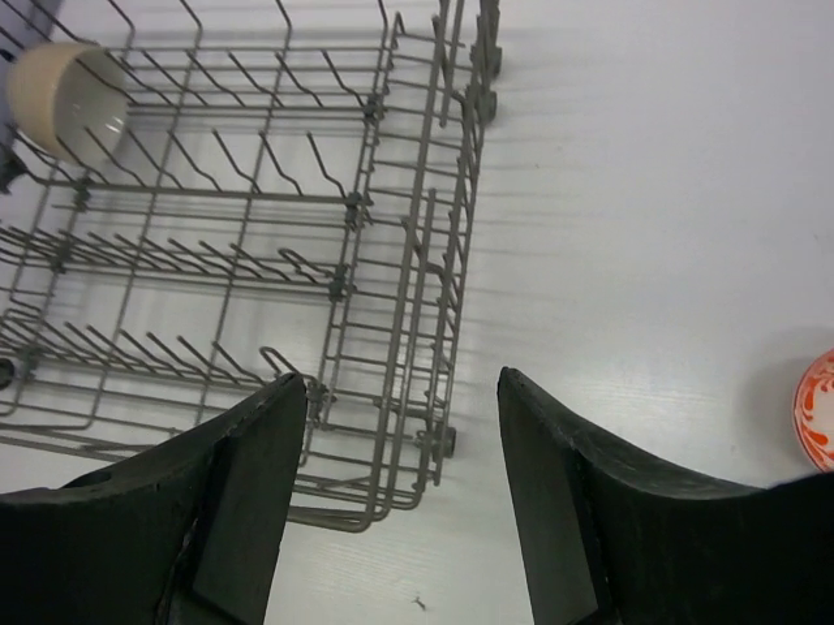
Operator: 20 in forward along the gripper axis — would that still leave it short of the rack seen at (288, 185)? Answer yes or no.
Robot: no
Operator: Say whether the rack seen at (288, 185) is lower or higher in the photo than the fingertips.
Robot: higher
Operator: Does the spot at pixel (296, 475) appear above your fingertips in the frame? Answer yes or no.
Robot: no
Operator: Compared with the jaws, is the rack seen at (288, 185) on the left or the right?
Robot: left
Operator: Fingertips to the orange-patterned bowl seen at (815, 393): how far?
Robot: around 40.5 cm
